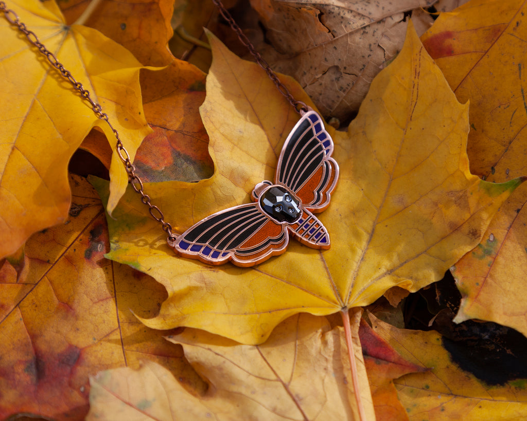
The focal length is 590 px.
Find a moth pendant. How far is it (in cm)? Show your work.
Pixel: (273, 205)
Edges: (210, 263), (331, 153)
Apparent span = sqrt((331 - 210)**2 + (263 - 153)**2) = 164 px
Physical span ~ 4.2 cm
Depth = focal length * physical span / apparent span = 590 * 4.2 / 164 = 15.1 cm
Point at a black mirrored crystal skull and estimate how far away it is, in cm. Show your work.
Pixel: (280, 204)
Edges: (263, 193), (299, 217)
Apparent span = sqrt((299 - 263)**2 + (217 - 193)**2) = 43 px
Physical span ~ 1.1 cm
Depth = focal length * physical span / apparent span = 590 * 1.1 / 43 = 15.1 cm
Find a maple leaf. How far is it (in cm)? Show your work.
Pixel: (363, 220)
Edges: (109, 258), (517, 179)
Apparent span = sqrt((517 - 109)**2 + (258 - 179)**2) = 416 px
Physical span ~ 10.0 cm
Depth = focal length * physical span / apparent span = 590 * 10.0 / 416 = 14.2 cm
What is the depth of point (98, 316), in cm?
13.9
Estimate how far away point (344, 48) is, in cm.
16.4
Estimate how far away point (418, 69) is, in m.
0.142
